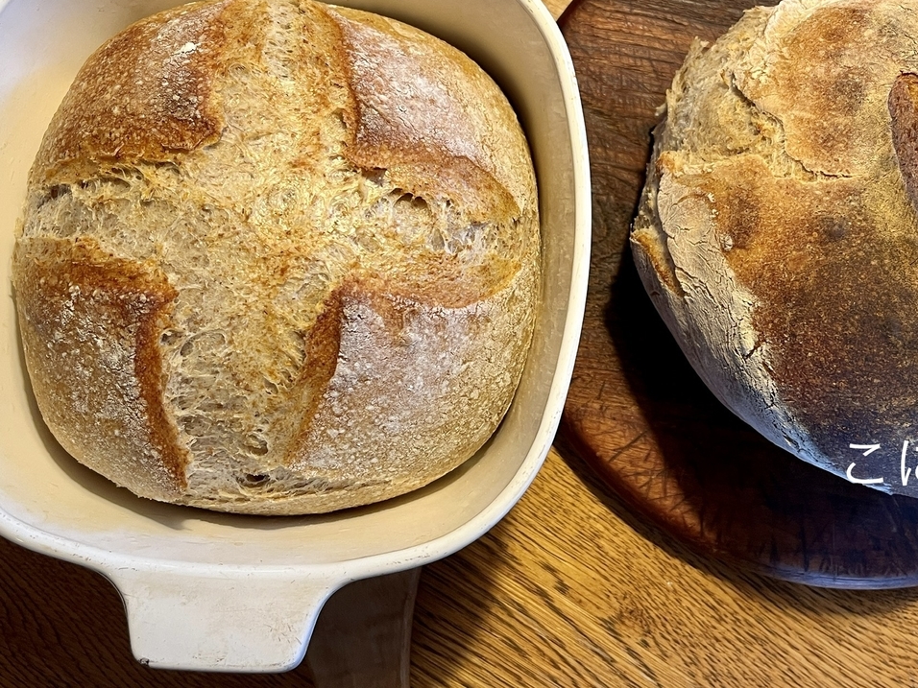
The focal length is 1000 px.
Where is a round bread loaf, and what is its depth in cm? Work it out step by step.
Pixel: (277, 257)
Opposite edges: (36, 391), (517, 124)
Apparent span = √((517 − 36)² + (391 − 124)²) = 550 px
True span ≈ 19.9 cm
Distance = focal length × true span ÷ apparent span = 1000 × 19.9 ÷ 550 = 36.2 cm
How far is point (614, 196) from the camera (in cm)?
48.0
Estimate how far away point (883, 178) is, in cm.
39.0
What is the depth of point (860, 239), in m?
0.39
